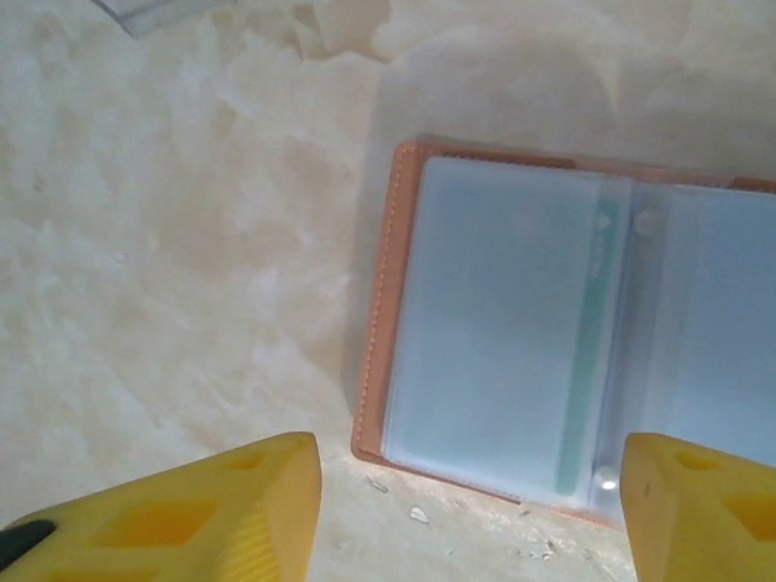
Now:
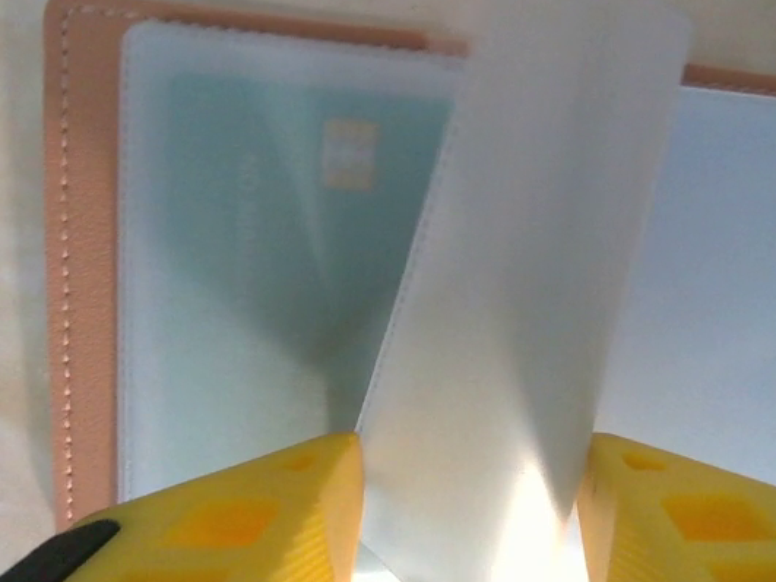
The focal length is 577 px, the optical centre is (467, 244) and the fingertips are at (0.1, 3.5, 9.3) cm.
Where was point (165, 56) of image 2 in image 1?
[441, 174]
